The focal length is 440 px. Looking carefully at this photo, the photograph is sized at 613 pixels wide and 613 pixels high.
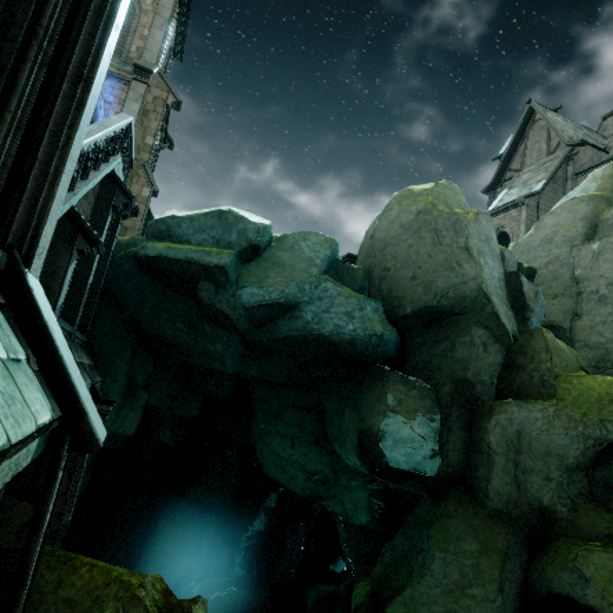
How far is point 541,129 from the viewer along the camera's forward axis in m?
34.5

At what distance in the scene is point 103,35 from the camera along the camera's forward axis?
14.3 ft

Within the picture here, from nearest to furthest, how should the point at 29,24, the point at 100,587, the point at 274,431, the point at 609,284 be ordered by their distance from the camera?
the point at 29,24
the point at 100,587
the point at 609,284
the point at 274,431

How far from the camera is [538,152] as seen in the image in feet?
112

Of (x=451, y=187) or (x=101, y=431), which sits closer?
(x=101, y=431)

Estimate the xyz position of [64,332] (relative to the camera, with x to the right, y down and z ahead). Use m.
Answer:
(-5.75, 0.62, 10.23)

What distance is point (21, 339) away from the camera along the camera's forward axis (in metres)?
3.50

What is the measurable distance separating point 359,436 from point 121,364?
8.38 meters

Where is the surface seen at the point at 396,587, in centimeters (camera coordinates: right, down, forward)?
(248, 784, 1259)

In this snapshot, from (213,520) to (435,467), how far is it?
657 inches

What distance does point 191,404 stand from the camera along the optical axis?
712 inches

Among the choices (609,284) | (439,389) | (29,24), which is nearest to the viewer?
(29,24)

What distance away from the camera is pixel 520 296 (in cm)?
1467

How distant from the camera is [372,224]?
52.5 feet

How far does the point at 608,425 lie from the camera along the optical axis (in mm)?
11362

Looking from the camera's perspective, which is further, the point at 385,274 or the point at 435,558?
the point at 385,274

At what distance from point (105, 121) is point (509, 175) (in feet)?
112

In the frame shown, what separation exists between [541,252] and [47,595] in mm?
19790

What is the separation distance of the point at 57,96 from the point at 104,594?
514 centimetres

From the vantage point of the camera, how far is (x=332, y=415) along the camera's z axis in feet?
52.1

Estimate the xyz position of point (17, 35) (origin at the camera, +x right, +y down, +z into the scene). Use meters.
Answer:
(-2.23, -2.09, 3.29)

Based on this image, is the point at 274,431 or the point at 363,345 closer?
the point at 363,345

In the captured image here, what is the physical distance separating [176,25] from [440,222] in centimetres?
1957
